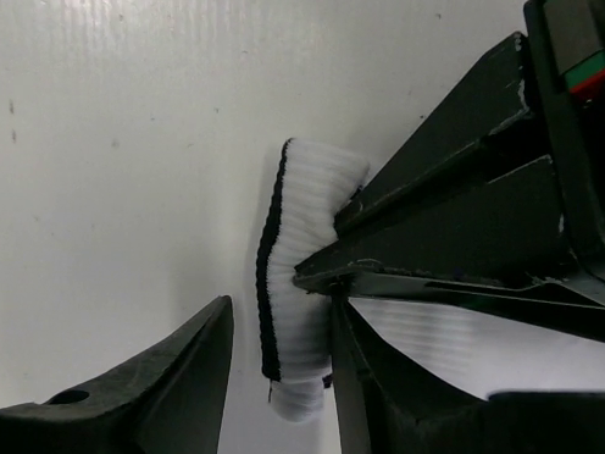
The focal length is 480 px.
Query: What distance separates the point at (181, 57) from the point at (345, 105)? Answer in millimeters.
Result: approx 50 mm
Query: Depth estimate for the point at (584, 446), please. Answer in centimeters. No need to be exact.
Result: The camera is 3 cm from the point at (584, 446).
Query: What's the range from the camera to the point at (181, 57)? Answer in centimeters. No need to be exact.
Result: The point at (181, 57) sits about 14 cm away.
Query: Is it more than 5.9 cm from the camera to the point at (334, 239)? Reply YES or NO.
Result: YES
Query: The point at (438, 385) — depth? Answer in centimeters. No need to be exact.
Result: The point at (438, 385) sits about 8 cm away.
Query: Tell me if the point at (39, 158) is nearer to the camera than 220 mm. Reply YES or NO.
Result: YES
